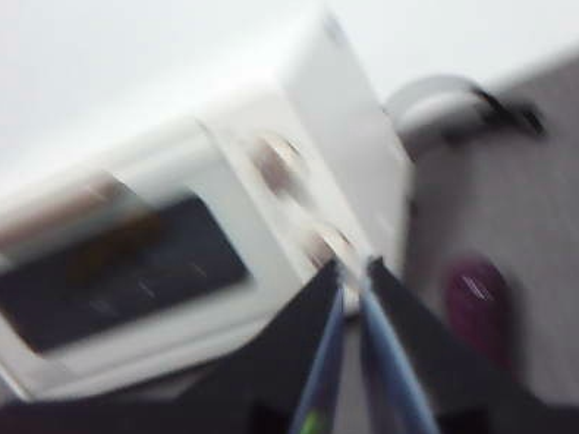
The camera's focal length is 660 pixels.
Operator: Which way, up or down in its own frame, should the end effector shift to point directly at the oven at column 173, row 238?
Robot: Down
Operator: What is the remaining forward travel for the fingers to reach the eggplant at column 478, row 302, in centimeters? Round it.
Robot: Approximately 24 centimeters
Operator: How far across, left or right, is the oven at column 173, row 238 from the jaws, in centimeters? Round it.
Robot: Left by 14 centimeters
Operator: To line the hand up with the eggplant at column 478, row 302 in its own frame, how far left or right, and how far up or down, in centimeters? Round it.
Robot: Right by 8 centimeters / down by 17 centimeters
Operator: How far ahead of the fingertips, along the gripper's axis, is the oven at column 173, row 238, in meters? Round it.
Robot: Approximately 0.31 meters
